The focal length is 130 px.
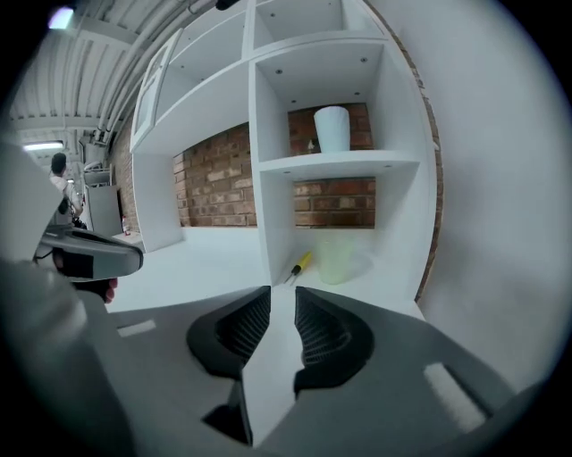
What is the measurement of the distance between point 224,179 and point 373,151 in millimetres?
633

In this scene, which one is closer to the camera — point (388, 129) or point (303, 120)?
point (388, 129)

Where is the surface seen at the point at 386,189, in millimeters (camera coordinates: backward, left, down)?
(-279, -244, -86)

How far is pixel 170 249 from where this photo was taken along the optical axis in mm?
557

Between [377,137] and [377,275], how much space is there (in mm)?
353

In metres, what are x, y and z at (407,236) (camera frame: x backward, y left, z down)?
(-0.200, -0.223, 0.021)

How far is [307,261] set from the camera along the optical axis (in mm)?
353

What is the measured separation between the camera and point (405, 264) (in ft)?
0.66

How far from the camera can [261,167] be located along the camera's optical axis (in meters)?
0.21

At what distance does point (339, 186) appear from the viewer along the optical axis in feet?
1.57

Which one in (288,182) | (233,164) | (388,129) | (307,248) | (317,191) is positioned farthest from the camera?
(233,164)

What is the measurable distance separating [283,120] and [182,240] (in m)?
0.81

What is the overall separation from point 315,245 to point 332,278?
200mm

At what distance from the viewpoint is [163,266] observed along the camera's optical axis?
0.39 metres

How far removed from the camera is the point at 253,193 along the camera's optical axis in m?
0.58

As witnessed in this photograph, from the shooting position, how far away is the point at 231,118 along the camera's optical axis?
1.313ft

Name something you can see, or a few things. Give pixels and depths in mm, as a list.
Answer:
- yellow-handled screwdriver [298, 263]: 331 mm
- pale translucent cup [335, 260]: 243 mm

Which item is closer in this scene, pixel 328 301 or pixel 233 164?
pixel 328 301
